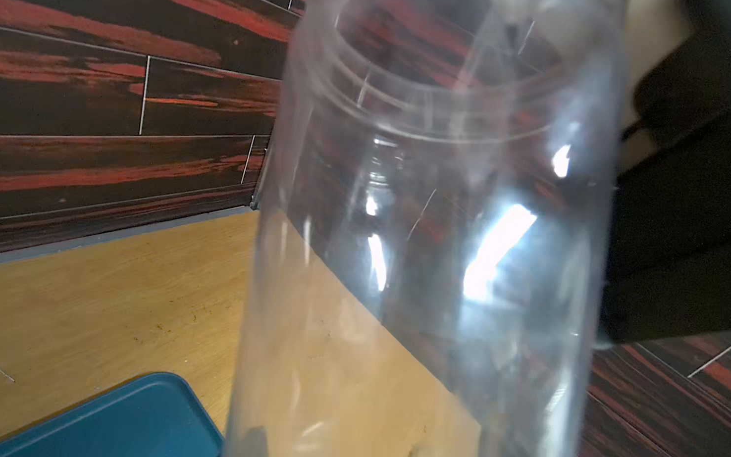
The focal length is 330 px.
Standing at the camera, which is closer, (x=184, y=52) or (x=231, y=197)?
(x=184, y=52)

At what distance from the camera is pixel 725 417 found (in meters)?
0.46

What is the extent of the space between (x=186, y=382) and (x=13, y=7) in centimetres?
39.9

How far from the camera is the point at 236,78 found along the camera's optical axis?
1.915 feet

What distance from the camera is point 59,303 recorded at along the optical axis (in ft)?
1.37

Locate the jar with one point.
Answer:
(436, 258)

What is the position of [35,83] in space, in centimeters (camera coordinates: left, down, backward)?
(36.1, -14.7, -37.6)

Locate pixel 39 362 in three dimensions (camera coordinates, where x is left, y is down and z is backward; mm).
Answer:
(359, 139, -359)

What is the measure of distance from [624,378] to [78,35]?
85.9 cm

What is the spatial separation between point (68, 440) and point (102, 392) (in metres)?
0.05

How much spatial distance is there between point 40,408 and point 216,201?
0.44m

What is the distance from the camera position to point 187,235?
24.12 inches

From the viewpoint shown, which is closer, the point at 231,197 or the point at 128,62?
the point at 128,62

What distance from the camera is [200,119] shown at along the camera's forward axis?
0.57 metres

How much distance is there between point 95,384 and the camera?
1.199ft

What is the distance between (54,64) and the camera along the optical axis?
0.38 m

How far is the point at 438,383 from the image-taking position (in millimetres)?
99

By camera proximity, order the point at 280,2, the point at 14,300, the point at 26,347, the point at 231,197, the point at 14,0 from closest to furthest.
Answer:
the point at 14,0 < the point at 26,347 < the point at 14,300 < the point at 280,2 < the point at 231,197
